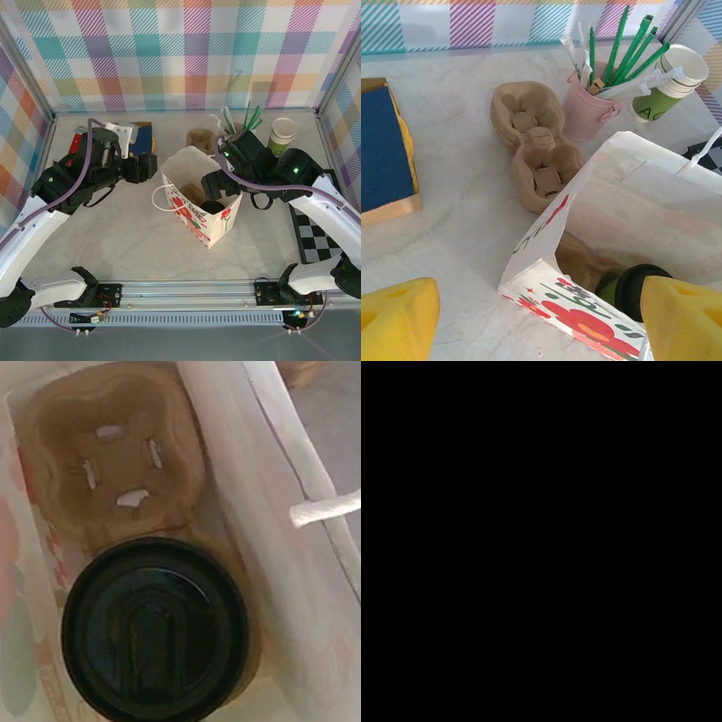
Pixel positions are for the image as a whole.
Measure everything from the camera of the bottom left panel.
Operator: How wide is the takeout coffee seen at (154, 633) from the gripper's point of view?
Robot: 8.7 centimetres
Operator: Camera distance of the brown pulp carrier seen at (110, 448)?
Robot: 41.6 centimetres
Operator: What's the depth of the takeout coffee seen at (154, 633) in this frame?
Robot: 27.3 centimetres
